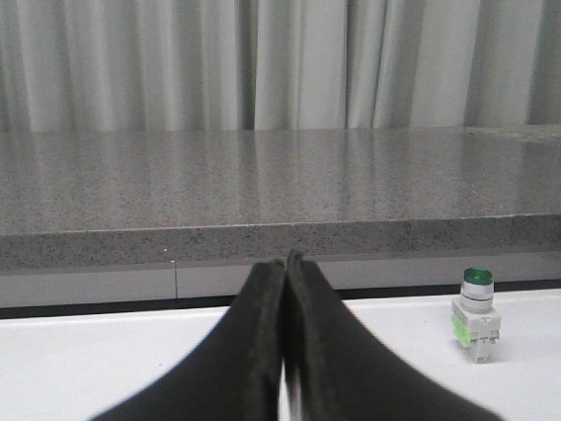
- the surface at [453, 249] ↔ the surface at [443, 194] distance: 3.8 inches
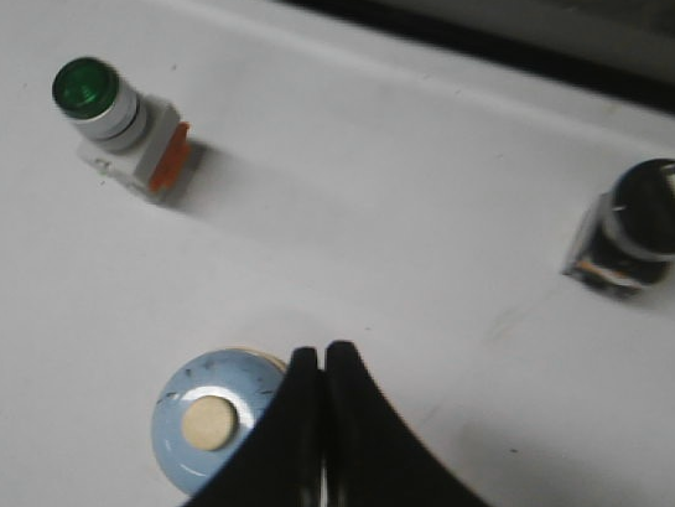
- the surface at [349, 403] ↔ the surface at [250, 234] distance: 8.3 inches
